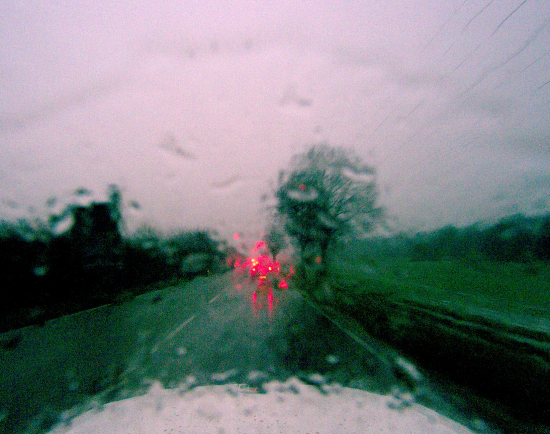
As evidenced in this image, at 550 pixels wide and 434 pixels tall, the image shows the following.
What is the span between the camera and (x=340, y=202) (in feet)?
91.3

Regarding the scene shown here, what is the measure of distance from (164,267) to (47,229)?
11979mm

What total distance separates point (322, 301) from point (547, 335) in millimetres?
8868

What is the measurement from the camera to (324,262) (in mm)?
27710

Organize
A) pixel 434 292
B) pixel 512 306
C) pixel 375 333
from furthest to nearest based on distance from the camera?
pixel 434 292 → pixel 512 306 → pixel 375 333

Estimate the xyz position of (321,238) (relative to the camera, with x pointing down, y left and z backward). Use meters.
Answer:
(1.86, -3.87, -27.73)

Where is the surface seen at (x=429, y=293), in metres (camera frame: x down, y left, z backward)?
(6.88, -13.75, -29.42)

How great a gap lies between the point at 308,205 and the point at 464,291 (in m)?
18.5

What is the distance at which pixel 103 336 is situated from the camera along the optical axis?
6322mm

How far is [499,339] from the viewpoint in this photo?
1203 cm

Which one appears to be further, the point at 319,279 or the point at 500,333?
the point at 319,279

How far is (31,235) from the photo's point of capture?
93.6 ft

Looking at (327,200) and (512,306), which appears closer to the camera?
(512,306)

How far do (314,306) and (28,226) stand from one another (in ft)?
97.8

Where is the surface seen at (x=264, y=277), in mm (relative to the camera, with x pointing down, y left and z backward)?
(4204, 731, -22199)

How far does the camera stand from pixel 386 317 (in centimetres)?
835

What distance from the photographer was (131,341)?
5.93 m

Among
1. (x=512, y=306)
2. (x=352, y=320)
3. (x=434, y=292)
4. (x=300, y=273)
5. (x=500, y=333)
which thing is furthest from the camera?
(x=300, y=273)

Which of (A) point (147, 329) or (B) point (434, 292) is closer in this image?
(A) point (147, 329)

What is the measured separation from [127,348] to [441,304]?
23555 mm

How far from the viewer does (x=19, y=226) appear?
28.1 metres

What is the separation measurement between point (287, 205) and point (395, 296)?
433 inches

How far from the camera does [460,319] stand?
16884 millimetres
